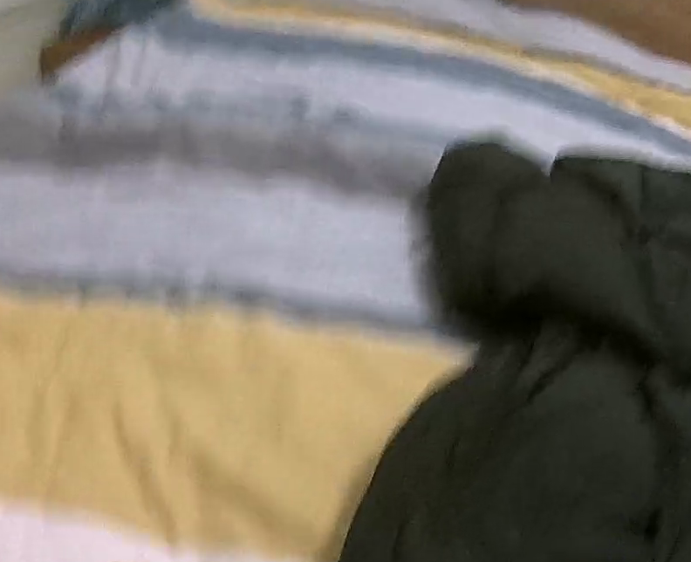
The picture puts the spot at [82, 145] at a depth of 57 cm.
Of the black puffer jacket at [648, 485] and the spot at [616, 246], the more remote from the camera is the spot at [616, 246].
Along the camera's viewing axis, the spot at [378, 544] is 21 cm out.
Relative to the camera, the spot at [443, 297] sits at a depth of 41 cm.
